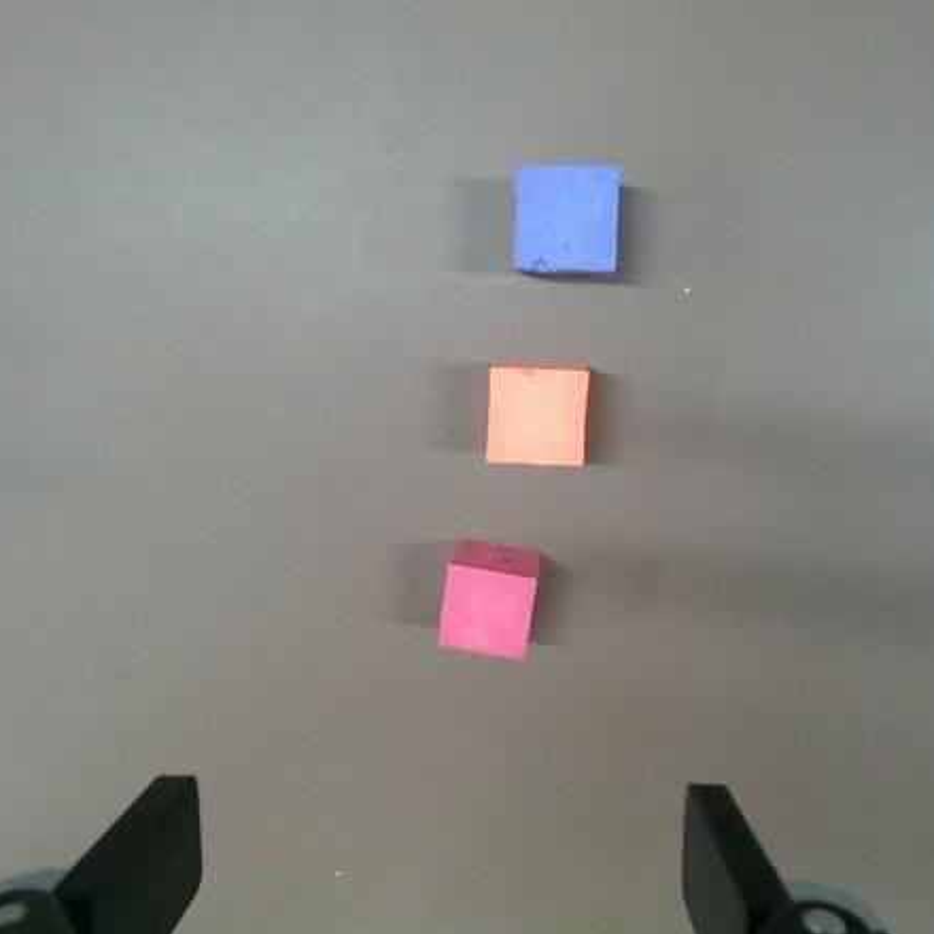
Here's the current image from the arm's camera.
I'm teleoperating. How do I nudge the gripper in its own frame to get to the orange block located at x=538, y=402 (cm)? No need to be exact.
I'd say 4cm to the right, 10cm up and 35cm forward.

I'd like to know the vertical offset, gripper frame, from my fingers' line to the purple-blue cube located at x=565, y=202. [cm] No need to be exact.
Around 22cm up, I think.

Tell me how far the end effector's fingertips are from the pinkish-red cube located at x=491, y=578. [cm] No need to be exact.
approx 39cm

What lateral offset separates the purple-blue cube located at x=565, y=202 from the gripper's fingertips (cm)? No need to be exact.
From here, 5cm to the right.

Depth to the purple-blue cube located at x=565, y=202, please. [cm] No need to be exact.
I'd estimate 48cm.

